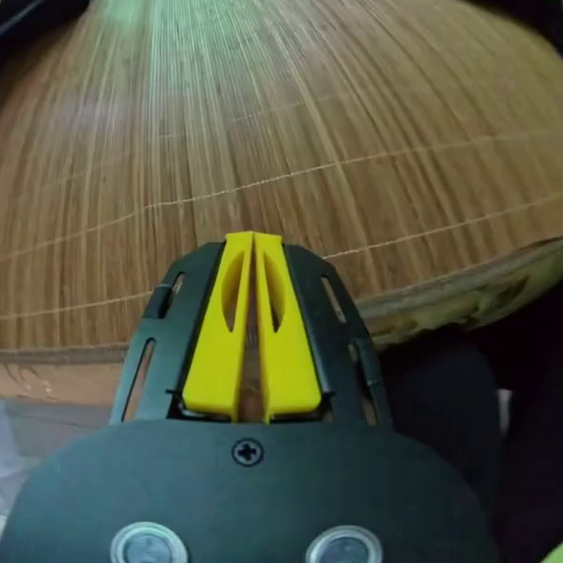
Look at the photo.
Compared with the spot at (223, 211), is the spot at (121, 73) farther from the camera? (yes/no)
Yes
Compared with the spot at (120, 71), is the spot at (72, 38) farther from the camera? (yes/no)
Yes
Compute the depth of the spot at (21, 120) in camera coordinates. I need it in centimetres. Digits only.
23.3
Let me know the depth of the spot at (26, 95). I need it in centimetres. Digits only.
24.4
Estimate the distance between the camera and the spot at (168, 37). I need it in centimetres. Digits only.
22.7
